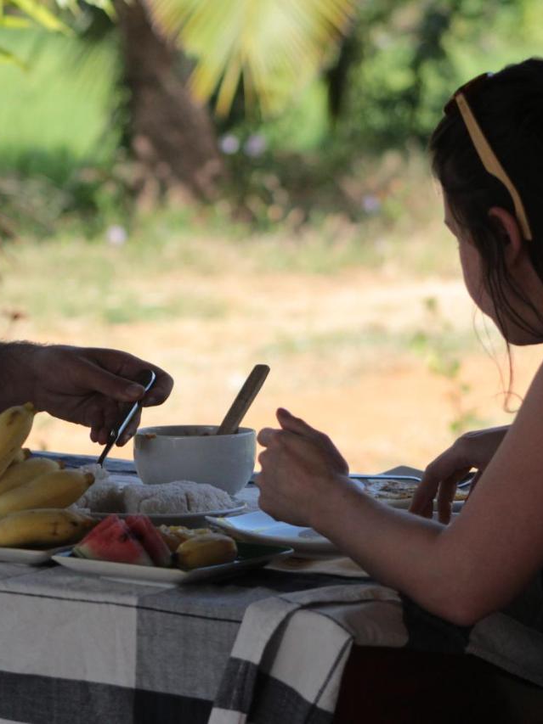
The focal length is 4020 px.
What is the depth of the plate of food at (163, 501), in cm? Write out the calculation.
Edge pixels: (87, 492), (249, 507)
Real span ≈ 16.5 cm
Span in pixels = √((249 − 87)² + (507 − 492)²) = 163 px
Distance = focal length × real span / span in pixels = 4020 × 16.5 / 163 = 406.9 cm
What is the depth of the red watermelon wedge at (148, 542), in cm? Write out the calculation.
Edge pixels: (133, 515), (169, 566)
Real span ≈ 6.0 cm
Span in pixels = √((169 − 133)² + (566 − 515)²) = 62 px
Distance = focal length × real span / span in pixels = 4020 × 6.0 / 62 = 389.0 cm
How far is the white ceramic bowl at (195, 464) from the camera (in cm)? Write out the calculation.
Edge pixels: (133, 452), (255, 461)
Real span ≈ 13.0 cm
Span in pixels = √((255 − 133)² + (461 − 452)²) = 122 px
Distance = focal length × real span / span in pixels = 4020 × 13.0 / 122 = 428.4 cm
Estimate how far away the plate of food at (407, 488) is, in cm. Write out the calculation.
Edge pixels: (353, 482), (474, 479)
Real span ≈ 12.9 cm
Span in pixels = √((474 − 353)² + (482 − 479)²) = 121 px
Distance = focal length × real span / span in pixels = 4020 × 12.9 / 121 = 428.6 cm
